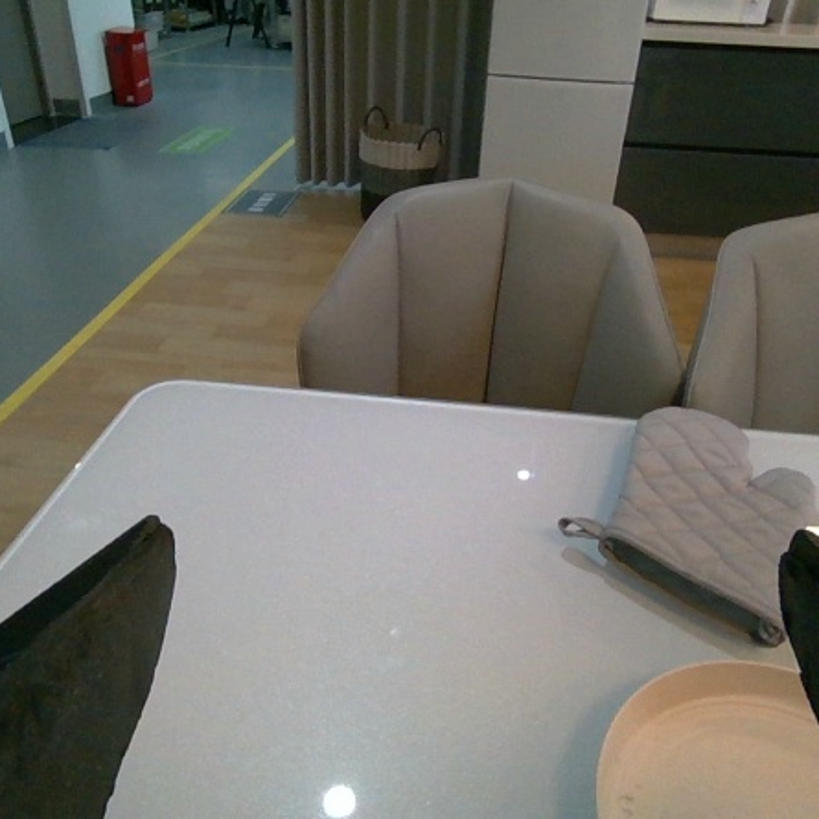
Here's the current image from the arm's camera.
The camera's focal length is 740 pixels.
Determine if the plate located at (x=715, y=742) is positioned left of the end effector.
No

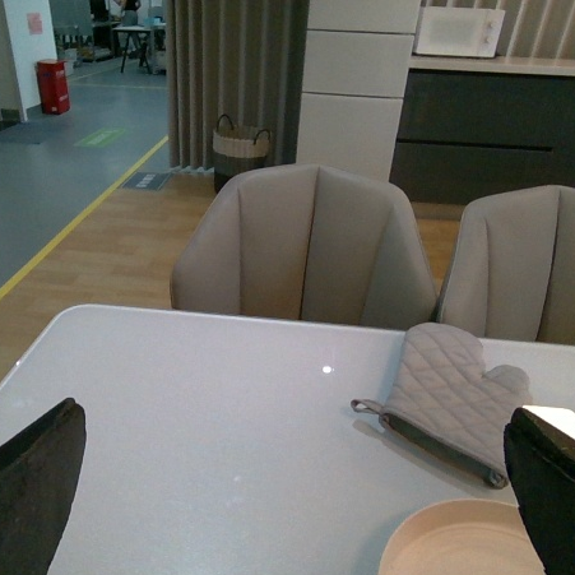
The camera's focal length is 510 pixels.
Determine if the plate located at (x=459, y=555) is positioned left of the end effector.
No

